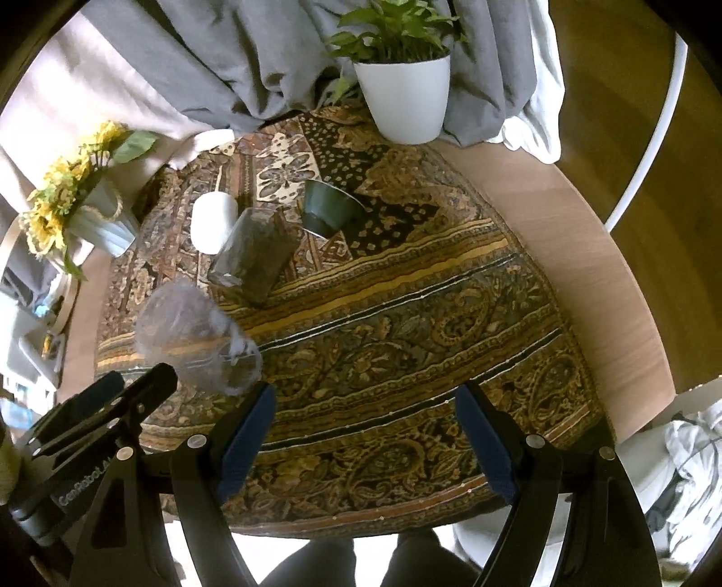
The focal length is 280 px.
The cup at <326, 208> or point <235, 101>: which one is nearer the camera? The cup at <326, 208>
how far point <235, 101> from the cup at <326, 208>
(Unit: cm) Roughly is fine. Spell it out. Thirty-four centimetres
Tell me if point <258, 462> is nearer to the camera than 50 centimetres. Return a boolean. True
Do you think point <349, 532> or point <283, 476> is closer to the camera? Point <349, 532>
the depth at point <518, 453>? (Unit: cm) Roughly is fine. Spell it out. Seven centimetres
